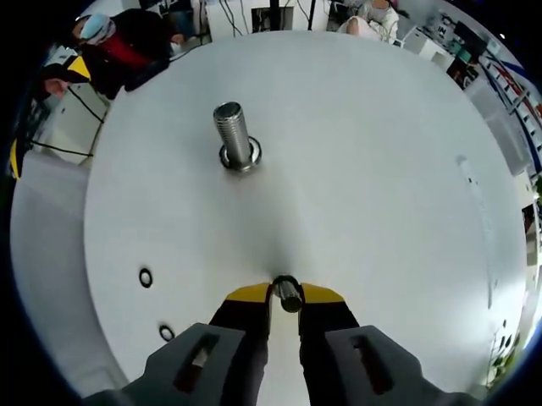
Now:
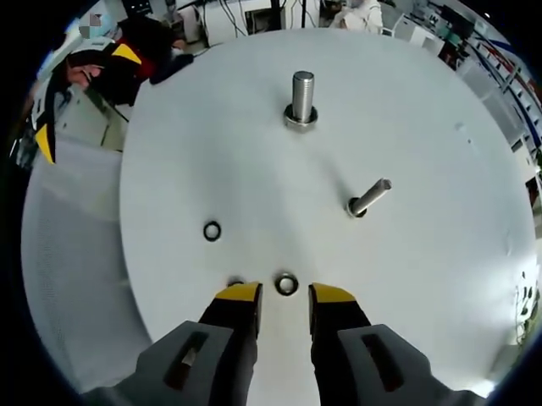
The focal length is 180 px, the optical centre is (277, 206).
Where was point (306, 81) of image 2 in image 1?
[231, 119]
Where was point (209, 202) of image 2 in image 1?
[145, 246]
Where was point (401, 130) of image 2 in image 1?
[384, 172]
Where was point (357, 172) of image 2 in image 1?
[301, 235]
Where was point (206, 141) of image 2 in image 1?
[150, 175]
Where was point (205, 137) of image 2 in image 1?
[150, 169]
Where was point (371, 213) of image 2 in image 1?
hidden
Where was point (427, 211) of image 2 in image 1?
[390, 284]
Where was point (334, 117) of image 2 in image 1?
[292, 153]
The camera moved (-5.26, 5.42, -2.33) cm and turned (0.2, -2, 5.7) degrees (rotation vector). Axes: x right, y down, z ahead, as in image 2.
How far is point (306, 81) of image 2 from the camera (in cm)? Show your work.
In image 1: (231, 119)
Lens distortion: too large to triangulate
Estimated depth ≈ 12.0 cm
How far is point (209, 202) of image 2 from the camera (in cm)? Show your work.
In image 1: (145, 246)
Lens distortion: too large to triangulate
Estimated depth ≈ 16.1 cm
